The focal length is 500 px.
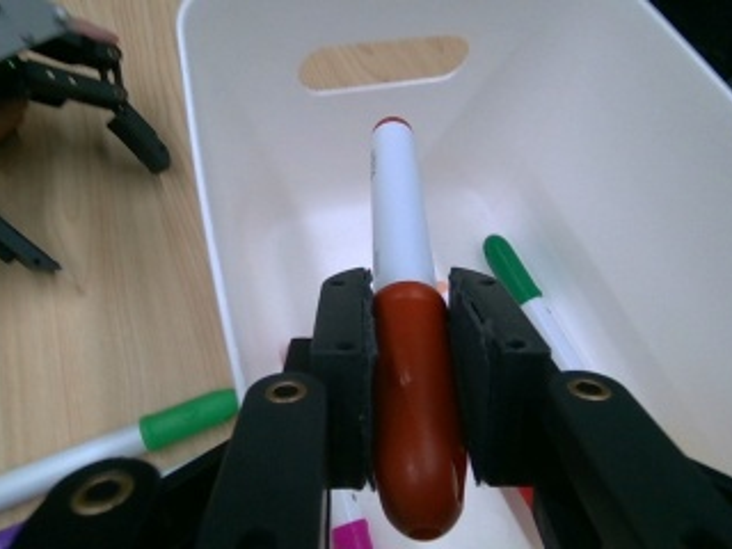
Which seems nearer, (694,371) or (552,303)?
(694,371)

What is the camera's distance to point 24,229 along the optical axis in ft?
0.926

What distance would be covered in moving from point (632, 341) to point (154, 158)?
0.279 m

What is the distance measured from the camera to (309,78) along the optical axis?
36.4cm

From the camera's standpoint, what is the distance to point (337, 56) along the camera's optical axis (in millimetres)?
379

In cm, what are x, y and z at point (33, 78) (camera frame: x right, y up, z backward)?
(-16.8, 9.9, -25.0)

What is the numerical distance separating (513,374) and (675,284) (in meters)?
0.181

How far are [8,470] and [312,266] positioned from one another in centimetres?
17.2

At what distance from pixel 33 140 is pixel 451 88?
0.261 metres

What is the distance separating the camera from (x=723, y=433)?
0.202 m

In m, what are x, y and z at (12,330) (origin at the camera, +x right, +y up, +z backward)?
(-0.182, -0.029, -0.254)

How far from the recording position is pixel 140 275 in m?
0.277

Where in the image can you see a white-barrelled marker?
(399, 218)

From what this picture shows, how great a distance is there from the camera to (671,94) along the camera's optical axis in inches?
7.61

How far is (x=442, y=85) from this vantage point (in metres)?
0.254

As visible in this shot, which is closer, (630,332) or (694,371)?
(694,371)

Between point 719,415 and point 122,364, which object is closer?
point 719,415

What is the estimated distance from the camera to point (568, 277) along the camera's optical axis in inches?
10.66
